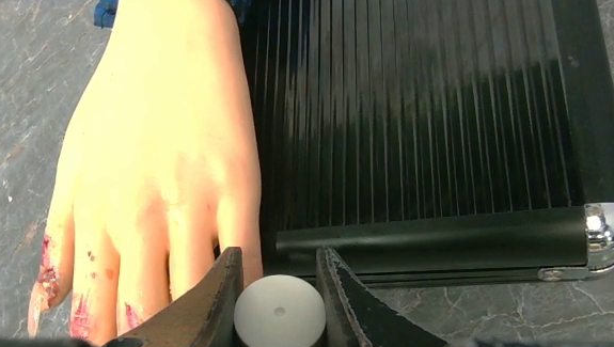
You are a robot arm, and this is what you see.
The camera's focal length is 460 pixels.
depth of the surface at (536, 34) (mm):
151
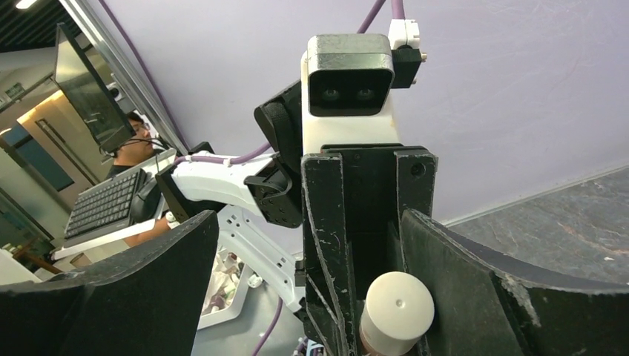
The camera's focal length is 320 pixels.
depth of the surface at (86, 213) (mm):
814
